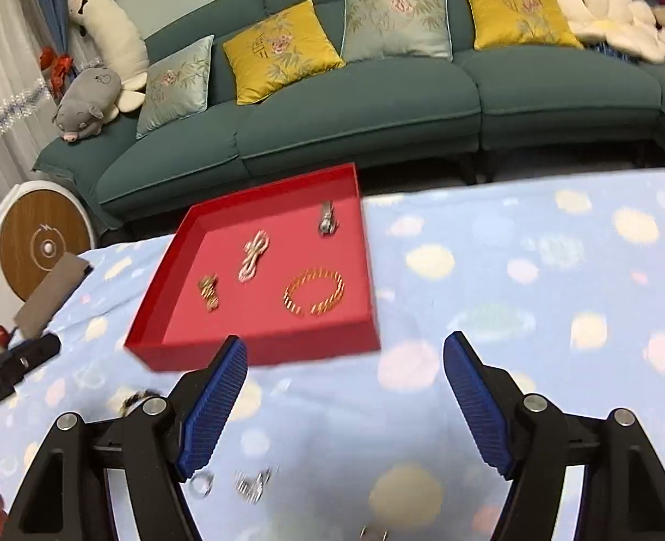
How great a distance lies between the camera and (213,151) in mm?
940

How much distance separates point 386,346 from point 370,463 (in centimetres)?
9.7

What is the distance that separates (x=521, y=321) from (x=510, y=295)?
0.029 meters

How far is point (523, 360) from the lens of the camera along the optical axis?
0.720 feet

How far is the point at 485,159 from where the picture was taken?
0.929 metres

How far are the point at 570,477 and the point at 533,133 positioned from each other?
903 millimetres

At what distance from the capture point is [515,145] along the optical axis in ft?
2.715

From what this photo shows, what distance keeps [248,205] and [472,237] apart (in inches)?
11.46

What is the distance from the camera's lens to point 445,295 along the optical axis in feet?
0.941

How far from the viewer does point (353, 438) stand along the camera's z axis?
21.9 cm

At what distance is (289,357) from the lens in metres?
0.267

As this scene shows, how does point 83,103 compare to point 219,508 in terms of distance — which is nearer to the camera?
point 219,508

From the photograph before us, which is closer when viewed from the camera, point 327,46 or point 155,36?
point 327,46

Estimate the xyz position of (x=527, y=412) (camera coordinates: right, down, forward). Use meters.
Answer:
(0.048, 0.036, 0.068)

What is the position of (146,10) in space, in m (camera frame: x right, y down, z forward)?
(-1.053, -1.402, 1.210)

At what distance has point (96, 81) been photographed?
1.031 meters

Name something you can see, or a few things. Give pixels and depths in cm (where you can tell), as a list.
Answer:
- pearl bracelet (253, 262)
- red tray (256, 354): 26.6 cm
- gold bangle (314, 298)
- silver watch (325, 219): 39.1 cm
- gold watch (208, 293): 36.0 cm

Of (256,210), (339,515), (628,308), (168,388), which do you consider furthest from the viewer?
(256,210)
